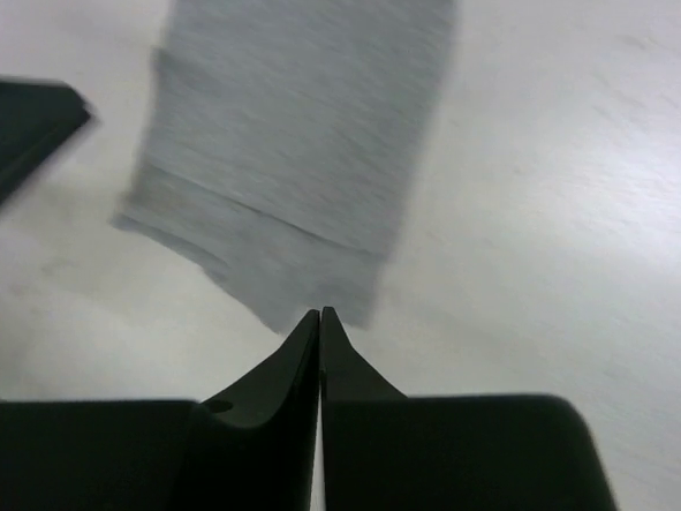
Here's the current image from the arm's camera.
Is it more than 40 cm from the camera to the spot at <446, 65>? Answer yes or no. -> no
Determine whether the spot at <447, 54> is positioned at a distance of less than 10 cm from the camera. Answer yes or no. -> no
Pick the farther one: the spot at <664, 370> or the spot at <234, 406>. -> the spot at <664, 370>
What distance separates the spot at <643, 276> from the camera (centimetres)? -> 20.5 cm
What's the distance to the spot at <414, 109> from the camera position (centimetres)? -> 24.6 cm
